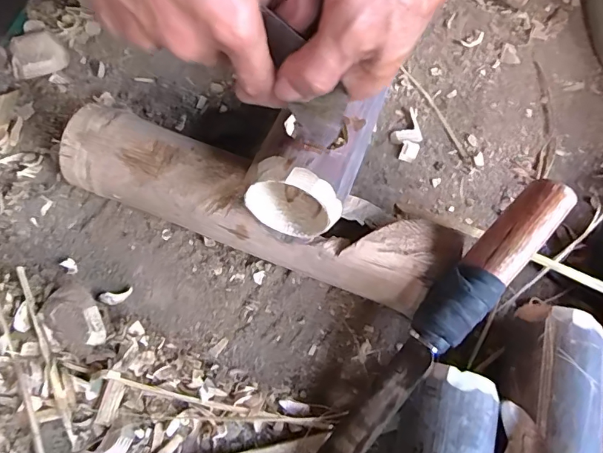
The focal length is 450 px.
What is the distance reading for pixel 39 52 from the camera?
0.422 metres

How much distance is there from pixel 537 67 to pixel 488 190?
16.0 cm

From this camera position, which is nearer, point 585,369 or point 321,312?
point 585,369

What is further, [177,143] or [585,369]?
[177,143]

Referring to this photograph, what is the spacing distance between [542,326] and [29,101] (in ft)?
1.494

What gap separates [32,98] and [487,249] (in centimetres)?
40.8

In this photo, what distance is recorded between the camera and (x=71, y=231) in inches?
14.53

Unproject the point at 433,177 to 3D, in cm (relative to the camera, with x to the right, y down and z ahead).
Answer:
(11.7, -4.4, 39.7)

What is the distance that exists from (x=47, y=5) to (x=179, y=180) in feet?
0.894

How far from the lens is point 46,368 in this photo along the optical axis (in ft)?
1.052

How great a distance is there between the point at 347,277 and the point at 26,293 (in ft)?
0.777

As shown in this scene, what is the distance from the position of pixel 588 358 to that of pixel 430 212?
159mm

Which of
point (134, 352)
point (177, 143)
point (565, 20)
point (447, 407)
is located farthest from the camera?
point (565, 20)

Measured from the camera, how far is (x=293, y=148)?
28.5 cm

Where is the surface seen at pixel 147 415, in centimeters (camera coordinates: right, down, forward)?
(-10.8, 13.3, 31.5)

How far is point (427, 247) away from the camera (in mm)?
324

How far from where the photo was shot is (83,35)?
1.458 ft

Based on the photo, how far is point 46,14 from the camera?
0.455 m

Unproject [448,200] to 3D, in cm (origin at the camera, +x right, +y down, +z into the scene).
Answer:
(12.8, -2.2, 39.0)

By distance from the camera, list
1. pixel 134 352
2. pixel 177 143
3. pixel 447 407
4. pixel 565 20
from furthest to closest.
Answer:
1. pixel 565 20
2. pixel 177 143
3. pixel 134 352
4. pixel 447 407

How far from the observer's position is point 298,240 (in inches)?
13.13

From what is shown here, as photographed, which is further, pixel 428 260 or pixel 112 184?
pixel 112 184

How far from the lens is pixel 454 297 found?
0.287m
